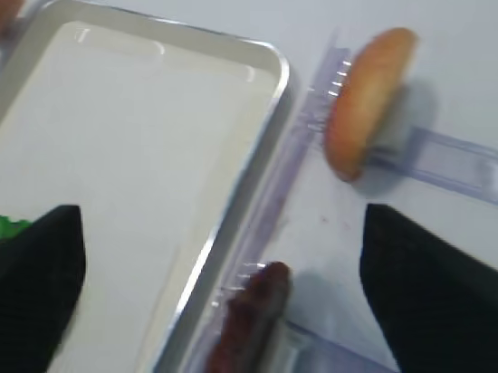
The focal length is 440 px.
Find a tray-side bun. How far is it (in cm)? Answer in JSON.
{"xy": [372, 82], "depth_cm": 22.5}
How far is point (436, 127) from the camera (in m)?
0.298
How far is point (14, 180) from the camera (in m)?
0.380
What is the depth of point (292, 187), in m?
0.313
